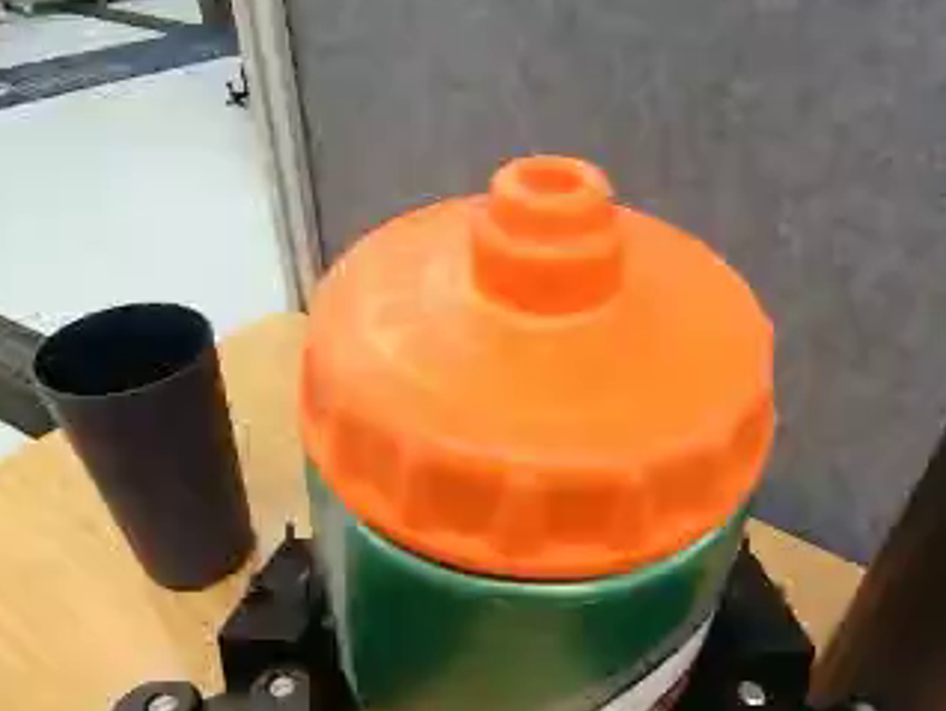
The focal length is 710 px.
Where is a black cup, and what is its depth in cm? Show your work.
Location: (185, 536)
Endpoints: (114, 311), (171, 588)
Apparent size = √((171 − 114)² + (588 − 311)²) = 283 px
Physical size ≈ 17.7 cm
Distance from the camera = focal length × physical size ÷ apparent size = 710 × 17.7 ÷ 283 = 44.4 cm
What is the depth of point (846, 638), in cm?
35.8
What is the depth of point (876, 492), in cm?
48.0
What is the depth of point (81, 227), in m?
2.447
